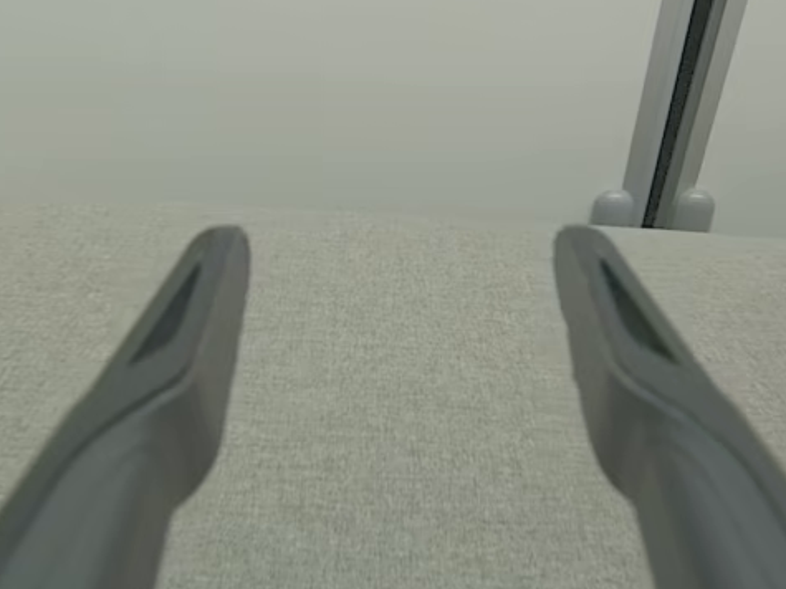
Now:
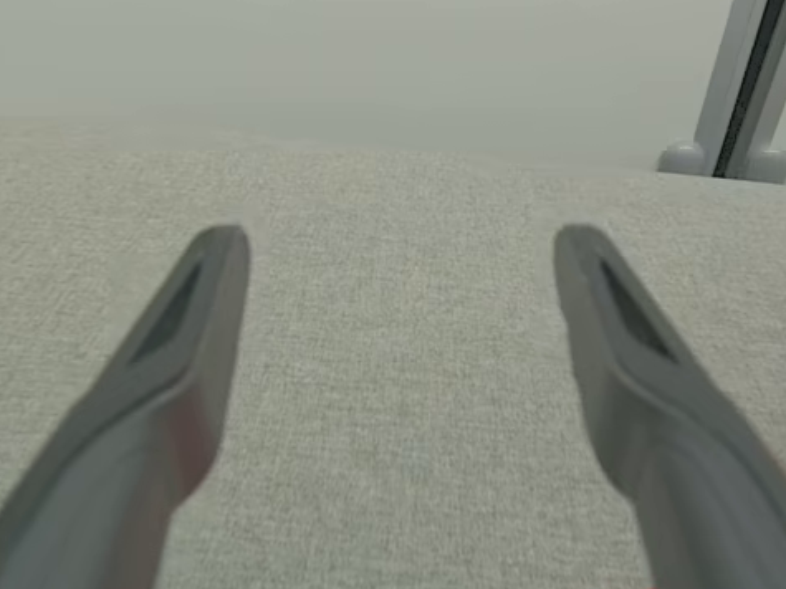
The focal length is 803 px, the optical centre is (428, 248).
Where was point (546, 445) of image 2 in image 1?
[462, 491]
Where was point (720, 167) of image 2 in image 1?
[648, 218]
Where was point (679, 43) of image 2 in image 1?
[602, 98]
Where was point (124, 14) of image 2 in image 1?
[67, 86]
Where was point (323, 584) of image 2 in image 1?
out of view
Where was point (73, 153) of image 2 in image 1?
[16, 230]
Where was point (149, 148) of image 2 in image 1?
[90, 222]
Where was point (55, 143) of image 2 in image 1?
out of view
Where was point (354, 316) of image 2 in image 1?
[285, 378]
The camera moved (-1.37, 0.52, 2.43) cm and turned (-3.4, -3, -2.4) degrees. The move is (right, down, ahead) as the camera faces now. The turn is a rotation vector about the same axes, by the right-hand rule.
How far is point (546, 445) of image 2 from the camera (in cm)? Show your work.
In image 1: (462, 491)
Lens distortion: small
Without the rotation = (462, 491) rotated by (3.4, 3, 2.4) degrees = (494, 443)
Disparity in x = 494 − 546 = -52 px
Pixels from centre = 494 − 428 = 66 px
Depth = (focal length × move right − pixels from centre × move ahead) / disparity = (803 × (-1.37) − 66 × 2.43) / (-52) = (-1100.11 − 160.38) / (-52) = -1260.49 / (-52) = 24.2 cm
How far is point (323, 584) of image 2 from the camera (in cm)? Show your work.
In image 1: out of view, so can't triangulate
Depth ≈ 19.9 cm
